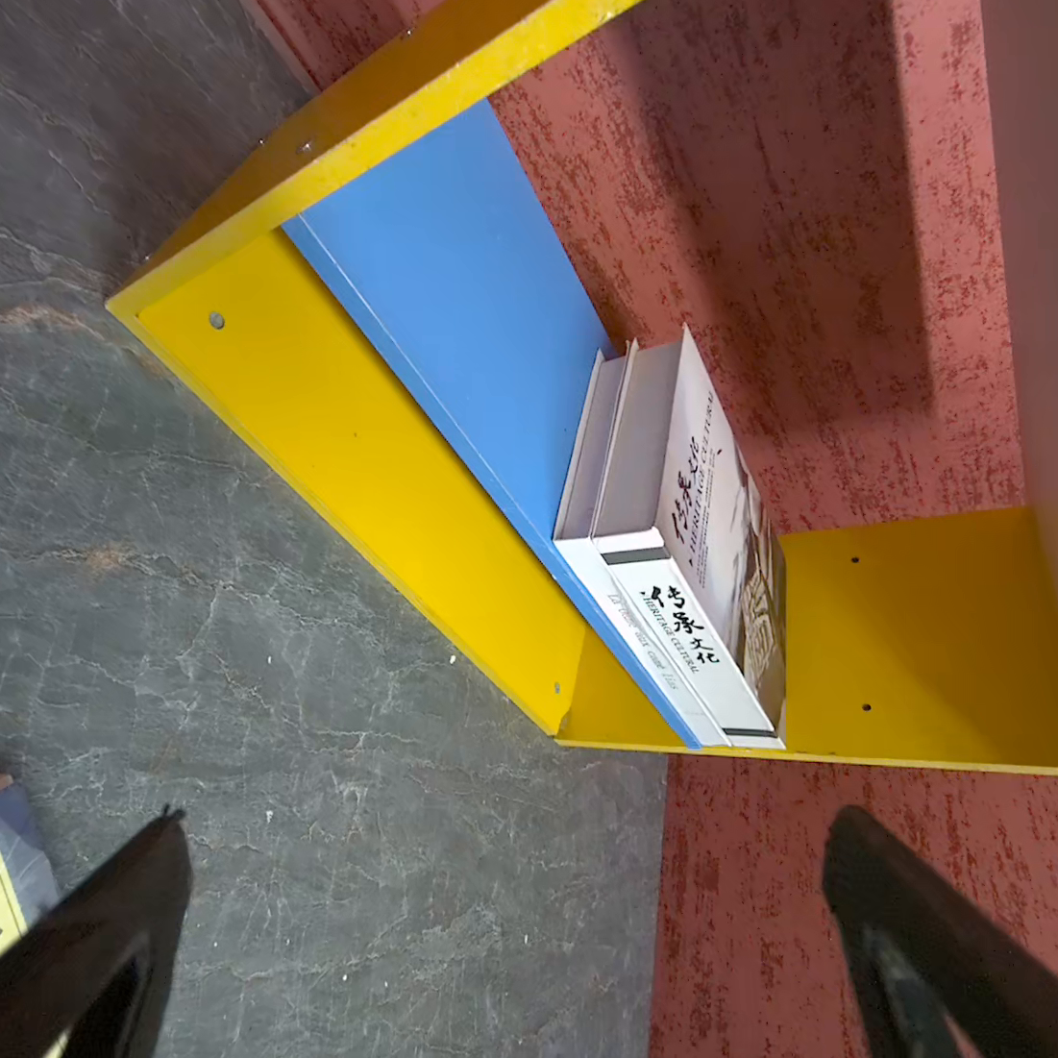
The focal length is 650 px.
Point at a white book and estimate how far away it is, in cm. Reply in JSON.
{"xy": [684, 539], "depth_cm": 38.7}
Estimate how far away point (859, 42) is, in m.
0.408
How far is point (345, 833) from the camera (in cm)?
41.0
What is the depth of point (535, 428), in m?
0.394
